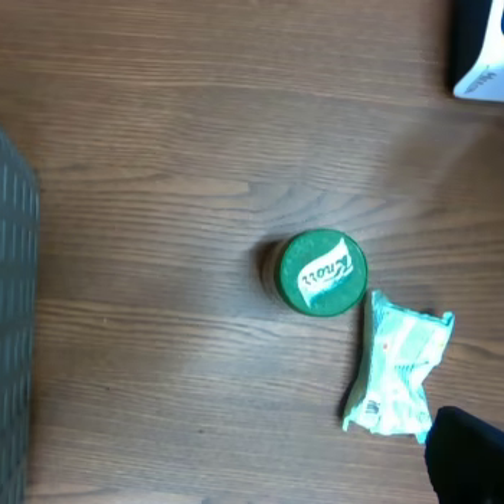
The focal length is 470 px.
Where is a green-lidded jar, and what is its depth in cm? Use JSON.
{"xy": [314, 271], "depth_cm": 33.5}
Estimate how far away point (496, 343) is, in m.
0.428
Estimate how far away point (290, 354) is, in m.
0.422
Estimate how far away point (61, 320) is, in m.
0.417
